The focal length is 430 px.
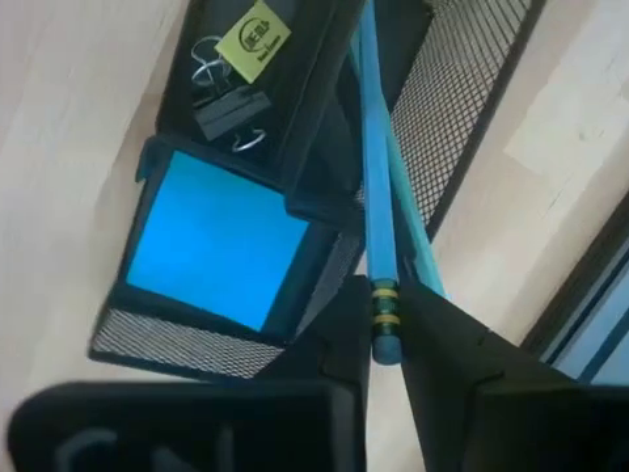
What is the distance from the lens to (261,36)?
0.600 ft

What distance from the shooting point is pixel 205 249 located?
0.739 ft

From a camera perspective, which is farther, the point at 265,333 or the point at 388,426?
the point at 388,426

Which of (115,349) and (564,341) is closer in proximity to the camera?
(115,349)

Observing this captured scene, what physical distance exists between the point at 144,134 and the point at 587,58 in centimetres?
25.0

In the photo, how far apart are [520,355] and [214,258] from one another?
0.18m

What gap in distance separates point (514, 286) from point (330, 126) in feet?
0.58

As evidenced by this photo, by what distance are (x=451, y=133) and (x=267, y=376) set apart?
0.21 metres

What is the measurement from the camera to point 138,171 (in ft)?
0.71

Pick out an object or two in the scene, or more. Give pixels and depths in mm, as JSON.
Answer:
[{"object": "blue pencil", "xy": [375, 197], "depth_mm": 111}]

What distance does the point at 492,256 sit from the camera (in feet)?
0.89

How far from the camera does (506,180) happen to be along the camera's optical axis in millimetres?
255

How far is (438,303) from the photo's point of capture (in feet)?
0.28

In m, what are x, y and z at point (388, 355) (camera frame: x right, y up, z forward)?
(0.016, -0.026, 0.091)

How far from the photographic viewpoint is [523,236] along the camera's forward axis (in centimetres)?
27.1

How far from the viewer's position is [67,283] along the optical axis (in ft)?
0.76

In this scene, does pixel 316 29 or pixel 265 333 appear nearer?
pixel 316 29

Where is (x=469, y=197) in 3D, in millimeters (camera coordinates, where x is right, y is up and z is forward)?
(95, 24, 255)
